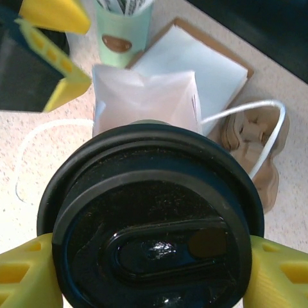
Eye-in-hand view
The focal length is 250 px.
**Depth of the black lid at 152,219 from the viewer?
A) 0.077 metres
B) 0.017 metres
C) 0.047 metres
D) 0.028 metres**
A

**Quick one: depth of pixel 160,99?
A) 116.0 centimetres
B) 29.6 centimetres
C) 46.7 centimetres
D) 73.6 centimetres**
B

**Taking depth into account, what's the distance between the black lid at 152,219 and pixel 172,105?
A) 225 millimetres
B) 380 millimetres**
A

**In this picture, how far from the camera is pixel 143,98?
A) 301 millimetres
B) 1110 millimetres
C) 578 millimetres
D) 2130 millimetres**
A

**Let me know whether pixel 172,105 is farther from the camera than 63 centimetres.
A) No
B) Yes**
A

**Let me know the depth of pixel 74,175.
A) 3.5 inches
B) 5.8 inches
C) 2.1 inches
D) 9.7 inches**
A

